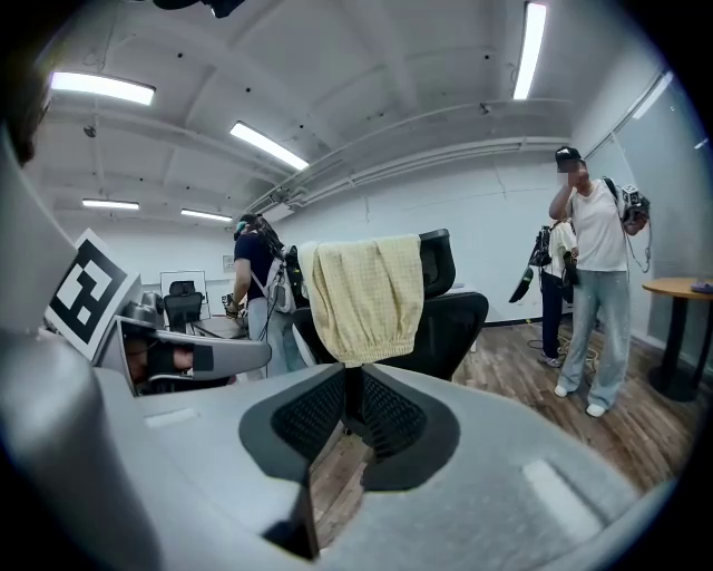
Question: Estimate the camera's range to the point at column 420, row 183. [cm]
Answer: 261.0

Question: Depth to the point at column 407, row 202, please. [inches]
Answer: 108.2

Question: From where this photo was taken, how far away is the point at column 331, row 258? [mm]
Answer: 237

